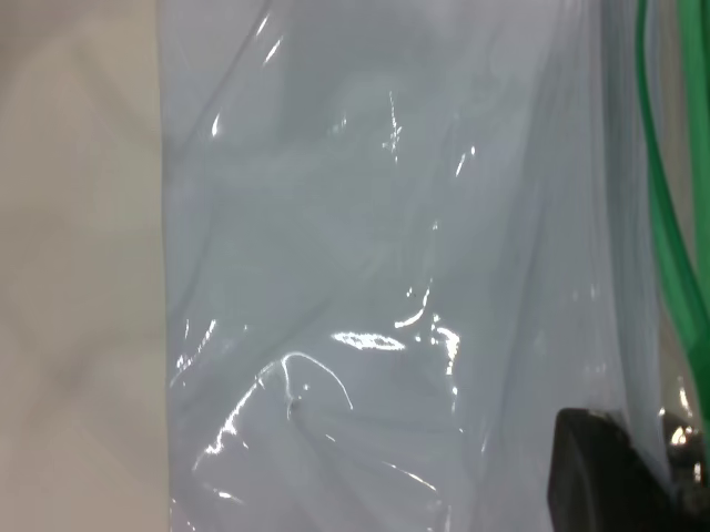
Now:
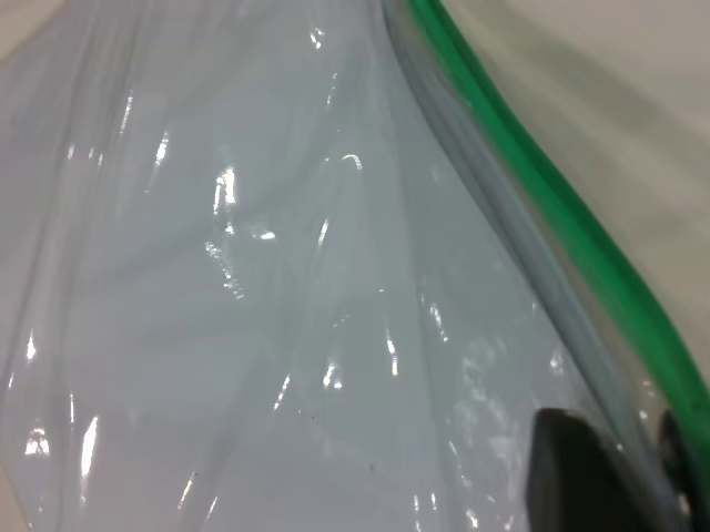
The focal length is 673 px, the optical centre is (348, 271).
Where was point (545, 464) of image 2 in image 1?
on the gripper
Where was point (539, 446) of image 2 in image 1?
on the gripper
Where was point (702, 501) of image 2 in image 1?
on the gripper
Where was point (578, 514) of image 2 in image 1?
on the gripper
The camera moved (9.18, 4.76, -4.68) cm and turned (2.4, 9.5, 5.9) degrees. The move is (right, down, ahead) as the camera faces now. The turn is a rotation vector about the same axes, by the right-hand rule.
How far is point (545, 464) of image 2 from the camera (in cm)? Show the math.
In image 1: it moves with the camera, so can't triangulate
Estimated depth: about 10.9 cm
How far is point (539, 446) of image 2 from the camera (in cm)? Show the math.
In image 1: it moves with the camera, so can't triangulate
Estimated depth: about 11.5 cm
